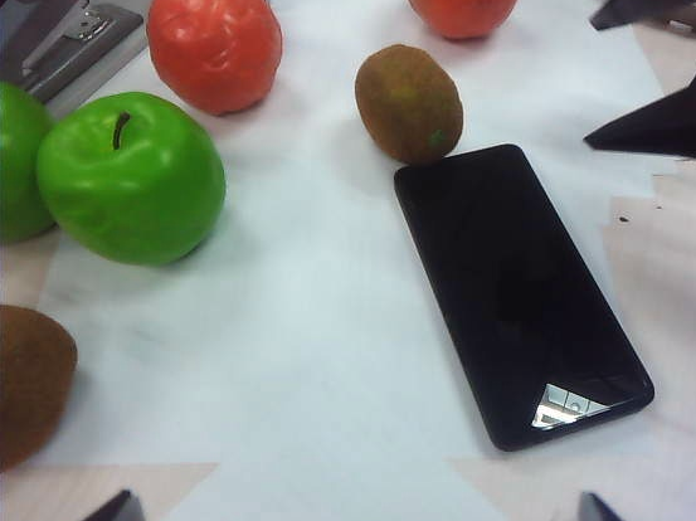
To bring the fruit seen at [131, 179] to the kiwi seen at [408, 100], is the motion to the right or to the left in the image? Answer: right
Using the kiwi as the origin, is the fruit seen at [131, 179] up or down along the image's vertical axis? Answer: down
